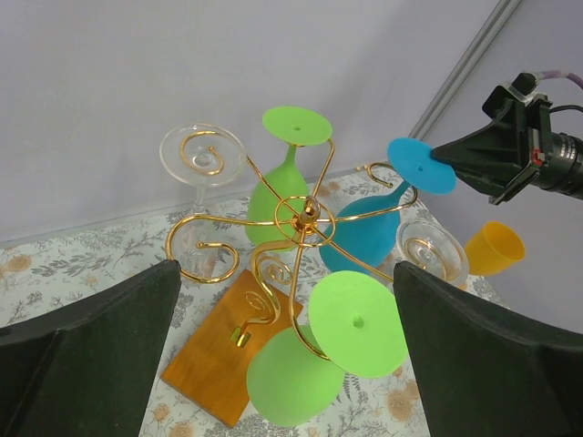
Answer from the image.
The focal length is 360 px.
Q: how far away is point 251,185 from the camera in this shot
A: roughly 74.4 centimeters
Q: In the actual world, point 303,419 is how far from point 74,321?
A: roughly 28.4 centimeters
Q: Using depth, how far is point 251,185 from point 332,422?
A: roughly 46.0 centimeters
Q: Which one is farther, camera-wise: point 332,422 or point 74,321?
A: point 332,422
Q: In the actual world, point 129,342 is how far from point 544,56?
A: roughly 82.8 centimeters
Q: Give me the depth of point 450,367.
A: roughly 9.7 centimeters
